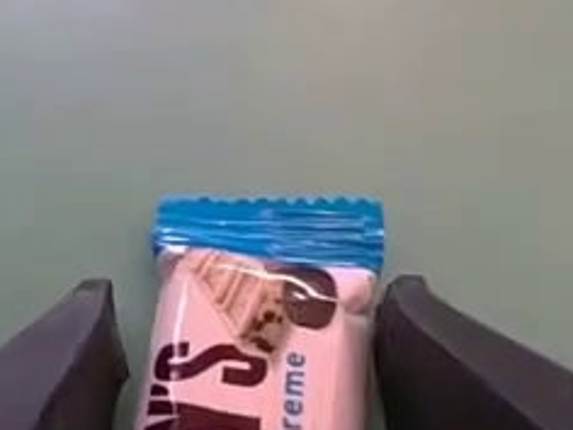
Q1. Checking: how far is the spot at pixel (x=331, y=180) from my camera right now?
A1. The spot at pixel (x=331, y=180) sits about 12.8 cm away.

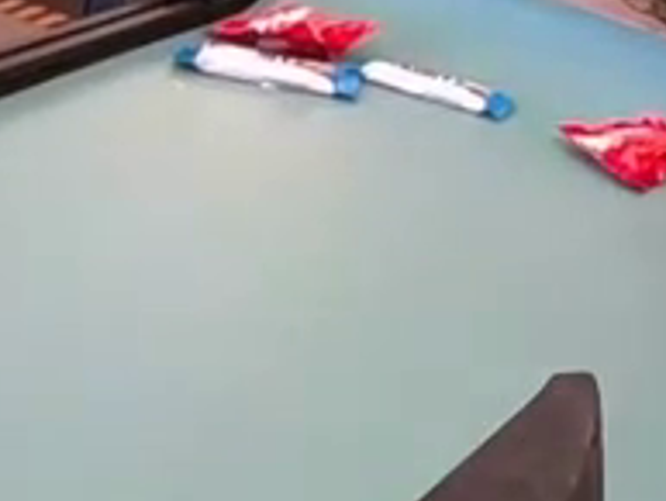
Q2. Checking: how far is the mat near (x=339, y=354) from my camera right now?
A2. The mat near (x=339, y=354) sits about 40.6 cm away.

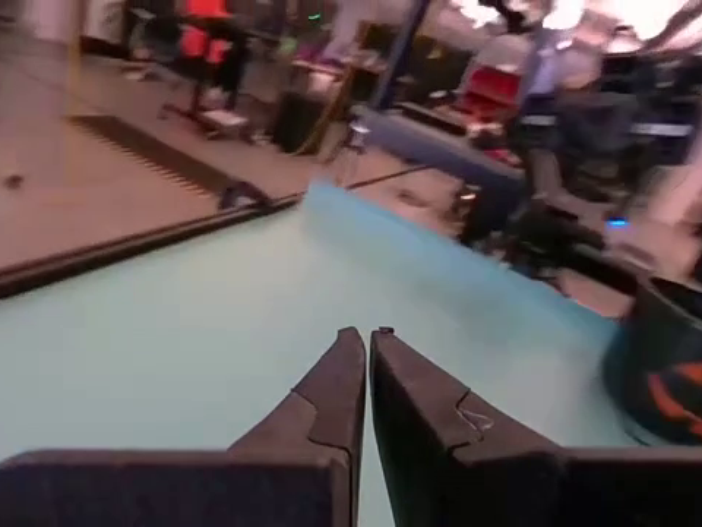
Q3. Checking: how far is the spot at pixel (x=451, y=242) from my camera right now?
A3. The spot at pixel (x=451, y=242) sits about 77.2 cm away.

